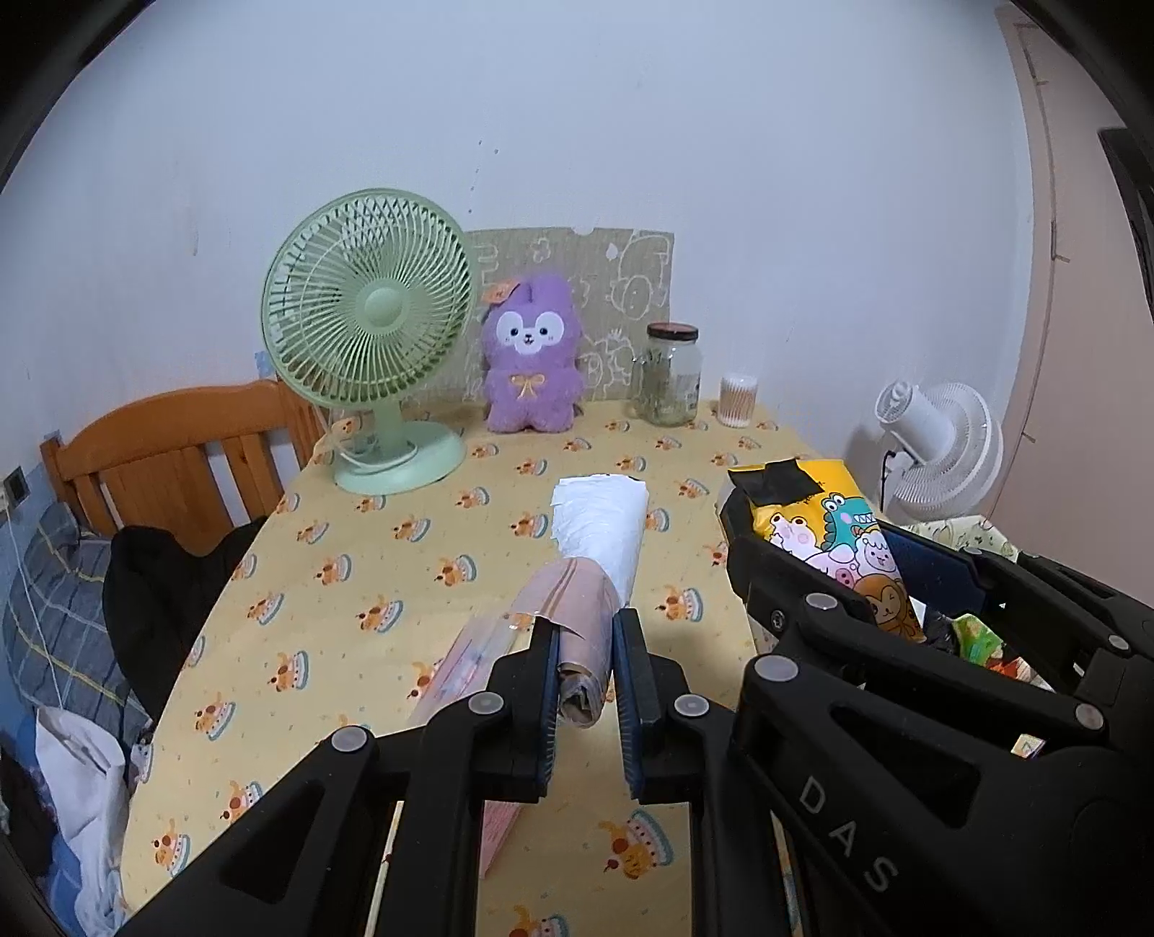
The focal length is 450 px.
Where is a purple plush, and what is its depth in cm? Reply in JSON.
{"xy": [531, 336], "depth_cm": 55.0}
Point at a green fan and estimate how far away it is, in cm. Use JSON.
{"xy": [370, 290], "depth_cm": 31.6}
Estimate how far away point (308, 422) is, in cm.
60.2
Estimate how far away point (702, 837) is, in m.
0.046
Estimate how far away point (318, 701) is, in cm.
24.0
